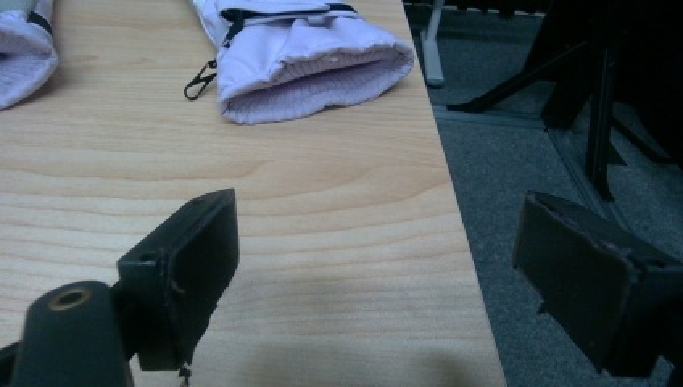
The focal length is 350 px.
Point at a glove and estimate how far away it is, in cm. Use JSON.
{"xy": [306, 60], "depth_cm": 18.3}
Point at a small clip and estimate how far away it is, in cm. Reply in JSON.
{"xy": [200, 79], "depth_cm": 21.9}
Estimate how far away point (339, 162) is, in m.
0.178
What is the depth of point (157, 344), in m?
0.065
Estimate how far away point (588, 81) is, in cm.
116.8
